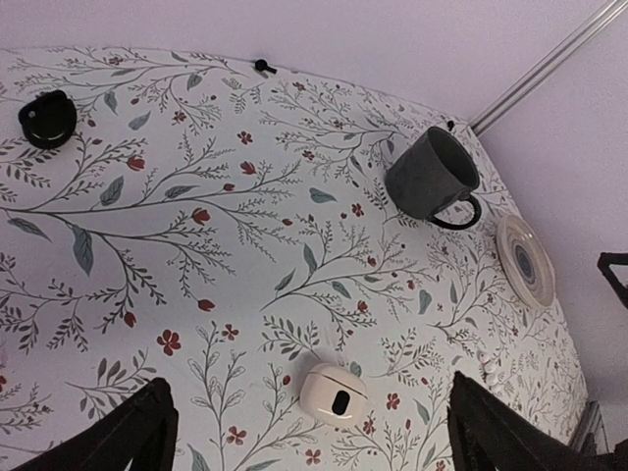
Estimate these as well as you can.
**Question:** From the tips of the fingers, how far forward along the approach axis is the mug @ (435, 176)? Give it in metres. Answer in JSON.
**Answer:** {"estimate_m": 0.275}

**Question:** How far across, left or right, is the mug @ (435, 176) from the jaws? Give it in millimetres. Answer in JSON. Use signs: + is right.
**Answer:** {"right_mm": 134}

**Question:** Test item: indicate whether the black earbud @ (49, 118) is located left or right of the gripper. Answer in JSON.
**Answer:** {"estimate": "left"}

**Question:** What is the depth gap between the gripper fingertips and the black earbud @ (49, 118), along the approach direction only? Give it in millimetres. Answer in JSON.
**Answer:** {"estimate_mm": 161}

